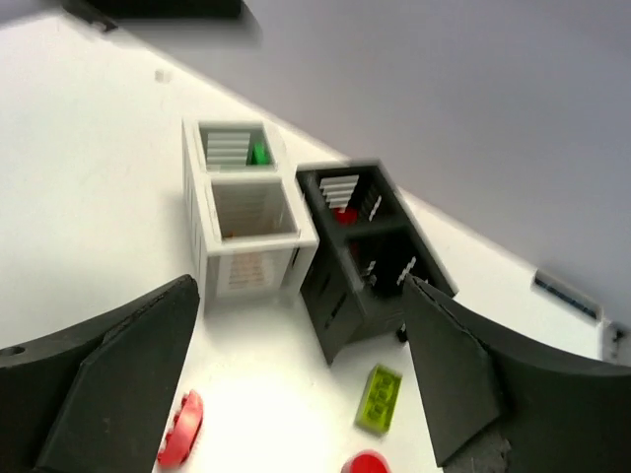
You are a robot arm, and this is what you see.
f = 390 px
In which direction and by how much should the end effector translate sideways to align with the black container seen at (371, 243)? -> right 7 cm
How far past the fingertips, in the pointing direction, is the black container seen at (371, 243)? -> approximately 18 cm
